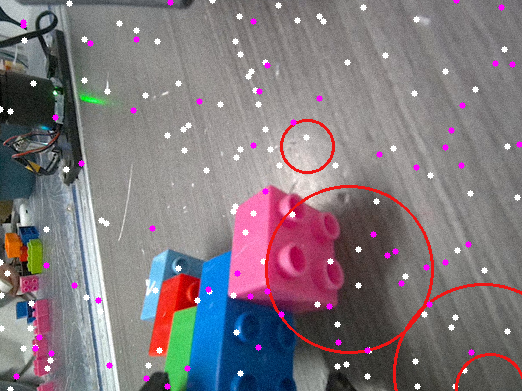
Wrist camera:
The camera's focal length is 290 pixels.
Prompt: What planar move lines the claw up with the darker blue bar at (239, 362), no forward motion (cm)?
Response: 0.6 centimetres to the left, 1.5 centimetres up

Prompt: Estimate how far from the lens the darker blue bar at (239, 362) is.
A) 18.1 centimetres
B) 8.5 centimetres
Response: B

